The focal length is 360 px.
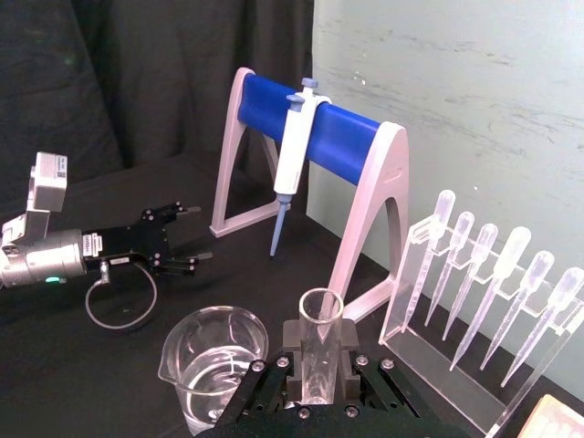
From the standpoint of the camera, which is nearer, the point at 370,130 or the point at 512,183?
the point at 370,130

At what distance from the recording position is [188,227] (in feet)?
2.173

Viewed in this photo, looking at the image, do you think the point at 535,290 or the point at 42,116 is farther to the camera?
the point at 42,116

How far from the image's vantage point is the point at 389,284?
0.534 meters

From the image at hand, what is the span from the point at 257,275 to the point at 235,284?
0.124 feet

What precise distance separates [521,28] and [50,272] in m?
0.758

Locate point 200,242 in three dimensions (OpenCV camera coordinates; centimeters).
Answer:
(-15.9, 3.9, 63.0)

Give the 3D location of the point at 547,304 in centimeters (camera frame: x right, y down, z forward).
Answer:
(20.9, 6.9, 29.1)

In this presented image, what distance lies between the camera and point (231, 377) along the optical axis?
39.2 cm

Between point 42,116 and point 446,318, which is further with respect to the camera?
point 42,116

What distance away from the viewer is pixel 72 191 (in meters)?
0.760

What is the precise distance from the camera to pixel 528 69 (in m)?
0.581

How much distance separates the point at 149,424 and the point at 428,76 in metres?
0.740

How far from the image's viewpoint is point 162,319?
0.491 m

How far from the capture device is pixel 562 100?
56.1 centimetres

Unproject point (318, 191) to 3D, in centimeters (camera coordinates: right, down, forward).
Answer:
(8.3, -8.9, 111.6)

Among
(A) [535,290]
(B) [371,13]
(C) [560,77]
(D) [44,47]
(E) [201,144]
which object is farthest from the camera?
(E) [201,144]

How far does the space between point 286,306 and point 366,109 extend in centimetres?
54.7

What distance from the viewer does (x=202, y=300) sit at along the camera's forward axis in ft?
1.714

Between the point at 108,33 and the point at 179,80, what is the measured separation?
0.532 feet

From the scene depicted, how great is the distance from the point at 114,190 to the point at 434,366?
69.2 centimetres

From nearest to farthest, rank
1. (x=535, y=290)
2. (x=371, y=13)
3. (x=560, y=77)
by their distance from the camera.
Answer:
(x=535, y=290)
(x=560, y=77)
(x=371, y=13)

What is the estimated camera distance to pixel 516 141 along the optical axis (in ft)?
2.065
